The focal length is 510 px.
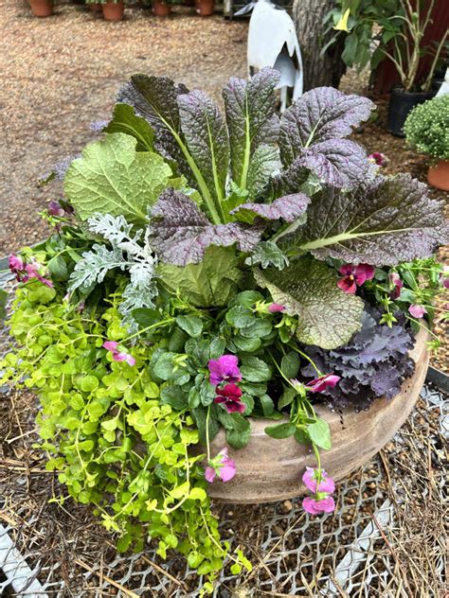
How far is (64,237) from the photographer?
3.32 ft

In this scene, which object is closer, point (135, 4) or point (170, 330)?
point (170, 330)

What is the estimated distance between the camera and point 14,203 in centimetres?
260

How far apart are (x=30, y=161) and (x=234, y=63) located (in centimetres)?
192

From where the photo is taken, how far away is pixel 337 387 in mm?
809

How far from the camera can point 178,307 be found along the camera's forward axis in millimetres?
849

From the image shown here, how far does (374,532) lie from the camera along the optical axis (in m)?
1.10

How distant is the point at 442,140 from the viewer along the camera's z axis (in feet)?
7.46

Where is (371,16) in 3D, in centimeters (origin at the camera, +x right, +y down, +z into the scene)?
(78, -150, 269)

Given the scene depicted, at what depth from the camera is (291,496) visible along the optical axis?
32.6 inches

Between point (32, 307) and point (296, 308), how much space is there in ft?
1.65

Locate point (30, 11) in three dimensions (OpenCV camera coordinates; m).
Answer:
(-2.00, -2.97, 5.24)

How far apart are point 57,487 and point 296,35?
2397 millimetres

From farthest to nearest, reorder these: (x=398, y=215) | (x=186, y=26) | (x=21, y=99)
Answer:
(x=186, y=26)
(x=21, y=99)
(x=398, y=215)

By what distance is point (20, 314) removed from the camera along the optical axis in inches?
36.9

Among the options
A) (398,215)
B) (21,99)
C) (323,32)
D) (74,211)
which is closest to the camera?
(398,215)

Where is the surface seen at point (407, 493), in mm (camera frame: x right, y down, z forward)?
(424, 451, 1177)

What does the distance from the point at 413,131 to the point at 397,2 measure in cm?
87

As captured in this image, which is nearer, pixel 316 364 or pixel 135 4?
pixel 316 364

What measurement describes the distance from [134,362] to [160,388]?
8 cm

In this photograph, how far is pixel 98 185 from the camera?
898 millimetres

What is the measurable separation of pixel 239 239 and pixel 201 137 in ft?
0.95
